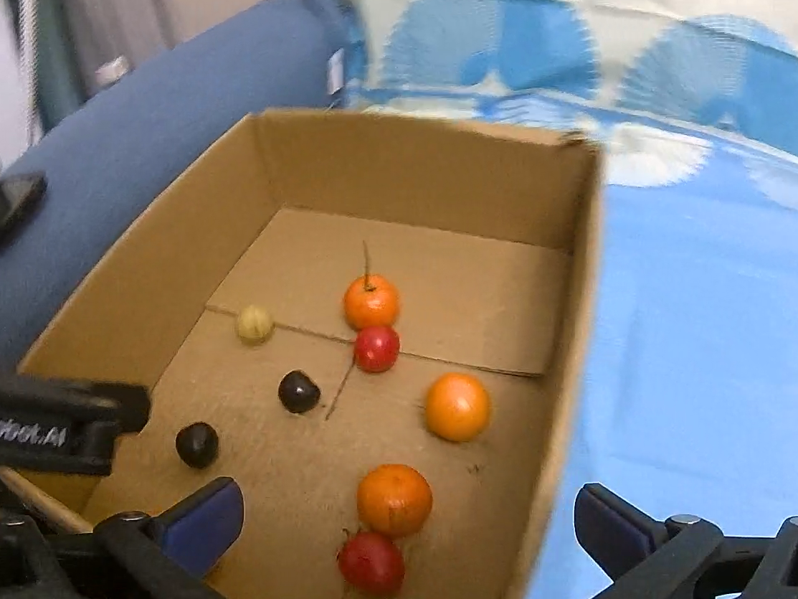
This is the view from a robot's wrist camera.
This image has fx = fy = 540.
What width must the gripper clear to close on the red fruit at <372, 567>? 3.3 cm.
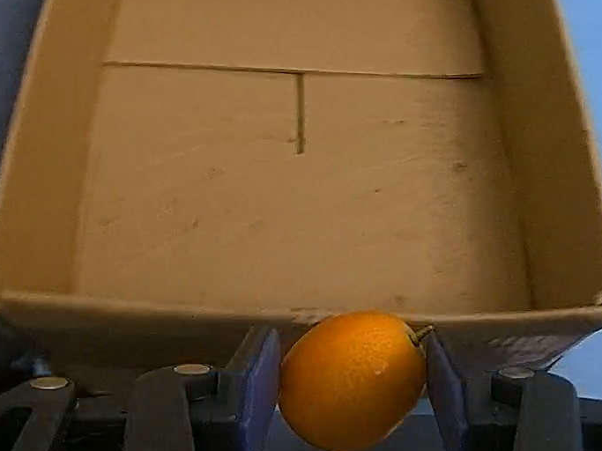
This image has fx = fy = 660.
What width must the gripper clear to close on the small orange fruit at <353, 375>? 3.3 cm.
